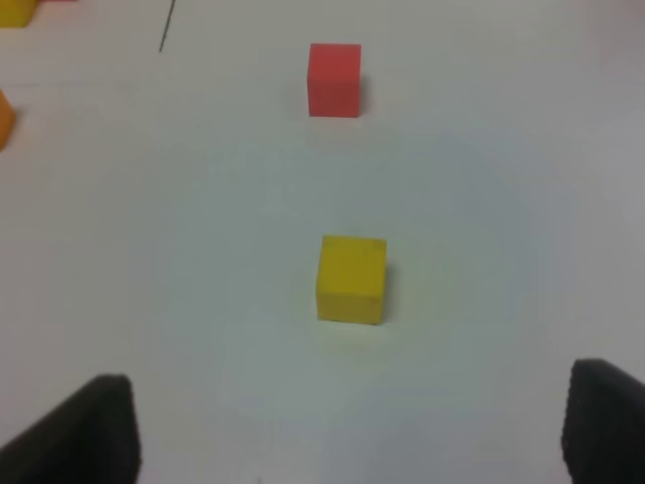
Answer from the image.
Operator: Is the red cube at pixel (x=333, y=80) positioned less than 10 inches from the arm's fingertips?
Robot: no
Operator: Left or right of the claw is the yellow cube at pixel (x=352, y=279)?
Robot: I'd say right.
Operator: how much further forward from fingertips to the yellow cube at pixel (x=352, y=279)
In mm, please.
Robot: 227 millimetres ahead.
